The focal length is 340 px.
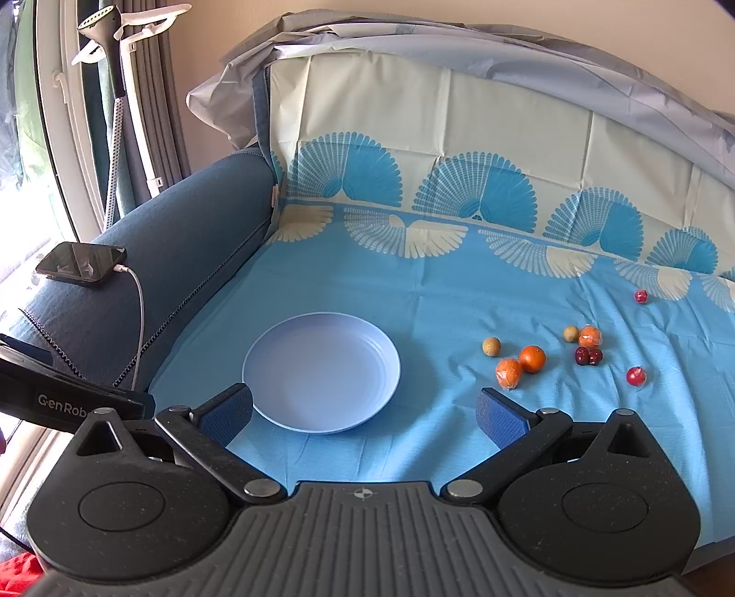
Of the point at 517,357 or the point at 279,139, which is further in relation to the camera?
the point at 279,139

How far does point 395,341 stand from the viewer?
1.597 feet

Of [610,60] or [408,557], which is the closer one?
[408,557]

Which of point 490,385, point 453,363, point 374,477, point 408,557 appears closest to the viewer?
point 408,557

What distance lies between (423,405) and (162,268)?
1.332 feet

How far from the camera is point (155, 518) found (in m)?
0.042

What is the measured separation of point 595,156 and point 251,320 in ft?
2.456

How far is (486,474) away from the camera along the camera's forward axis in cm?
6.2

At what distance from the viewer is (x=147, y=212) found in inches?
18.76

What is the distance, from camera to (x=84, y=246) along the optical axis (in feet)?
1.224

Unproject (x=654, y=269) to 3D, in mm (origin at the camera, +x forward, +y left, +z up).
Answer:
(571, -653, 86)

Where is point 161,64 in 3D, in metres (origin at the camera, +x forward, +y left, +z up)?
(0.731, 0.640, 0.765)

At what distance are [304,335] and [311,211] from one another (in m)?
0.378

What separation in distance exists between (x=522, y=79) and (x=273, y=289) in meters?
0.634

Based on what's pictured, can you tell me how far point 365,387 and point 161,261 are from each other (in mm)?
341

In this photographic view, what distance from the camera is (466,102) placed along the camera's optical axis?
0.586 meters

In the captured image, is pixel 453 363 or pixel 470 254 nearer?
pixel 453 363

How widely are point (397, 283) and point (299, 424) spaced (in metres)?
0.303

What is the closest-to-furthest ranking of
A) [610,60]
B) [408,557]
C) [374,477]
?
[408,557], [374,477], [610,60]

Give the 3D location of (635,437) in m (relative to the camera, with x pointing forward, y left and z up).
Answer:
(0.066, -0.072, -0.035)

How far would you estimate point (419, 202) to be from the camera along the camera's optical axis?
2.333 ft

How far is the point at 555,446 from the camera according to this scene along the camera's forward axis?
0.073 meters

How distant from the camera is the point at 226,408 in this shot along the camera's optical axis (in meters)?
0.103
